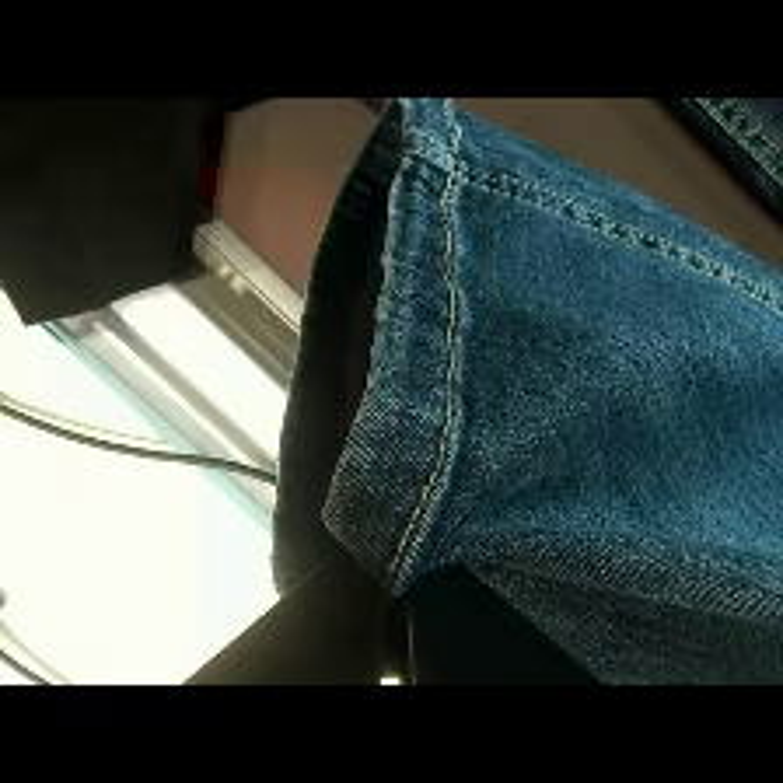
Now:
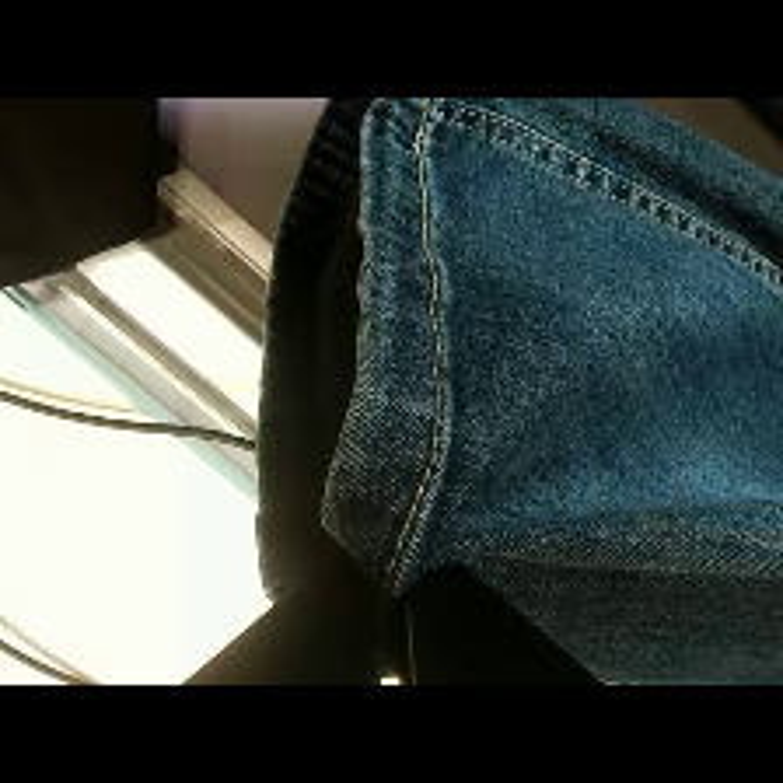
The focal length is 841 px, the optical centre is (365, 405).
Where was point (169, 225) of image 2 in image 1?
[201, 271]
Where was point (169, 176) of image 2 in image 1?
[204, 226]
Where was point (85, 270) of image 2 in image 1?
[119, 309]
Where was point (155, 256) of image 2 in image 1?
[186, 299]
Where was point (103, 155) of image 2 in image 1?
[145, 205]
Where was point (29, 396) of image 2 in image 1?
[60, 424]
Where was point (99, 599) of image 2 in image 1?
[113, 624]
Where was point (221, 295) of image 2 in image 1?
[248, 340]
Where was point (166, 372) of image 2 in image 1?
[190, 408]
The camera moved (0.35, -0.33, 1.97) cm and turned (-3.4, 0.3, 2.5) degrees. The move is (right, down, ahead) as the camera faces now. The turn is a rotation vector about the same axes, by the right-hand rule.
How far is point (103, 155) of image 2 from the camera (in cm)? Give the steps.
Match in image 1: (145, 205)
Lens distortion: small
With the camera's turn undone = (145, 205) rotated by (3.4, -0.3, -2.5) degrees = (127, 161)
Disparity in x = 127 − 103 = 24 px
Pixels from centre = 127 − 365 = -238 px
Depth = (focal length × move right − pixels from centre × move ahead) / disparity = (841 × 0.35 − (-238) × 1.97) / 24 = (294.35 − (-468.86)) / 24 = 763.21 / 24 = 31.8 cm
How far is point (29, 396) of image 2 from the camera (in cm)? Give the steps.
Match in image 1: (60, 424)
Lens distortion: small
With the camera's turn undone = (60, 424) rotated by (3.4, -0.3, -2.5) degrees = (55, 387)
Disparity in x = 55 − 29 = 26 px
Pixels from centre = 55 − 365 = -310 px
Depth = (focal length × move right − pixels from centre × move ahead) / disparity = (841 × 0.35 − (-310) × 1.97) / 26 = (294.35 − (-610.7)) / 26 = 905.05 / 26 = 34.8 cm
